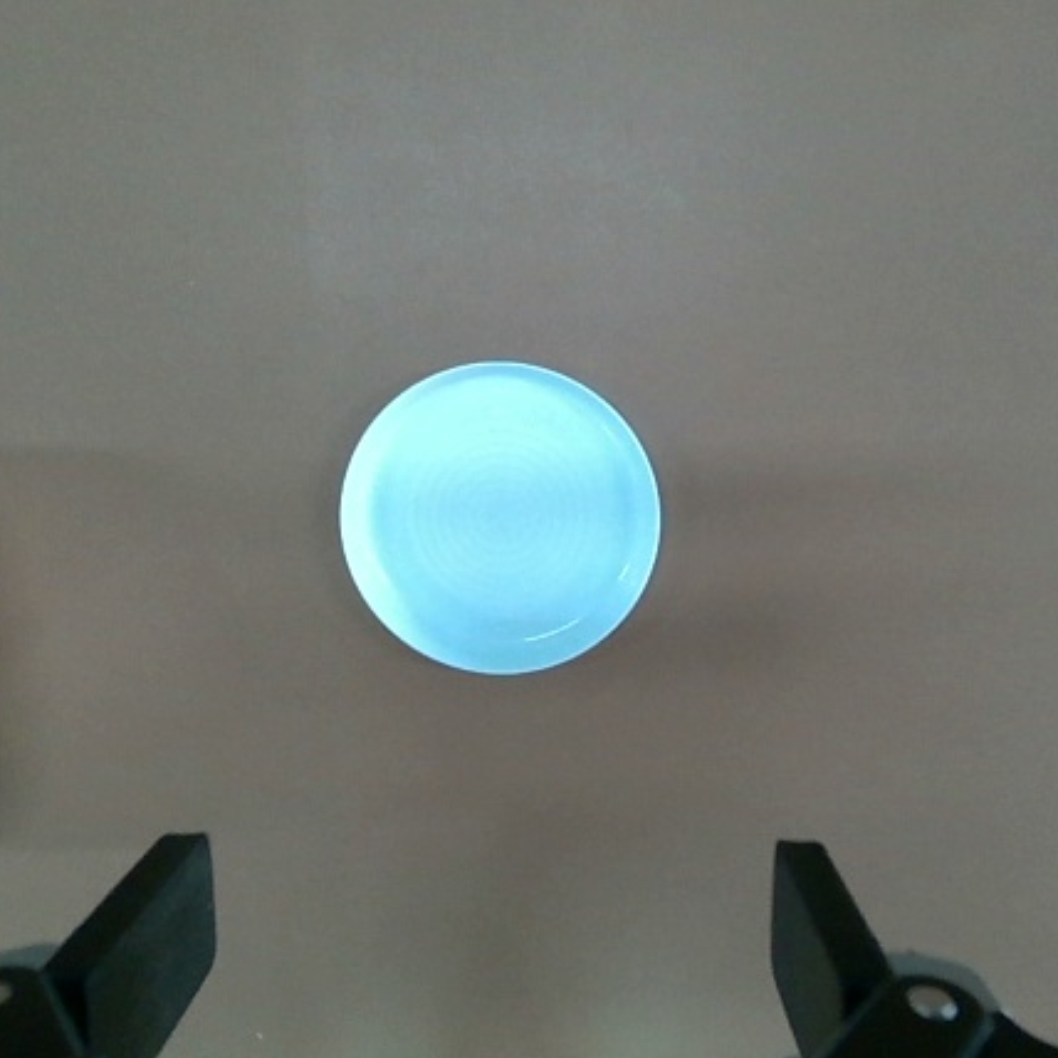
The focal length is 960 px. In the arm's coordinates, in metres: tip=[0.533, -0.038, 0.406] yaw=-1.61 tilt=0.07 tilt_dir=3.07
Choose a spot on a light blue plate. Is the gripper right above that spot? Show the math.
Light blue plate: at (500, 517)
Where the gripper would land: (541, 493)
Error right in the picture ~ -0.024 m
Error up in the picture ~ -0.014 m
Picture right, in the arm's axes = (cos(yaw), sin(yaw)) = (cos(-1.61), sin(-1.61)) = (-0.039, -0.999)
Picture up, in the arm's axes = (-sin(yaw), cos(yaw)) = (0.999, -0.039)
Move = error right * picture right + error up * picture up = -0.024 * (-0.039, -0.999) + (-0.014) * (0.999, -0.039) = (-0.013, 0.025) m
Target = tip + move = (0.533, -0.038) + (-0.013, 0.025) = (0.520, -0.013) m
Distance to move = sqrt((-0.013)**2 + 0.025**2) = 0.028 m
Lined up (within 0.02 m)? 0.028 >= 0.02, so no
